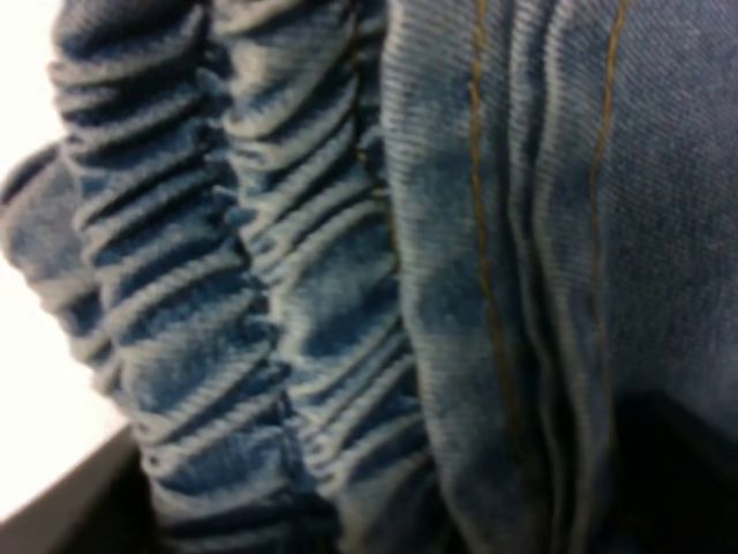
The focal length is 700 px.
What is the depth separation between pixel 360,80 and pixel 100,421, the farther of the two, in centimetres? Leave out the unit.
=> 3
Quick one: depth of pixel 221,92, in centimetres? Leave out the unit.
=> 8
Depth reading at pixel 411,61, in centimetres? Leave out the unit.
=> 8
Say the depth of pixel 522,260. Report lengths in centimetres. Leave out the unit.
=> 9
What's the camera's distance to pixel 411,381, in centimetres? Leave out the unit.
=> 9
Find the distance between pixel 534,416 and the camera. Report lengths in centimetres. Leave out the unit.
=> 9
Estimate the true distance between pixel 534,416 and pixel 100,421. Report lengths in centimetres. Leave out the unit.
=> 7
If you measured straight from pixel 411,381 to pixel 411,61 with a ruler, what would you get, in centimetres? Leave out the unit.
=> 4
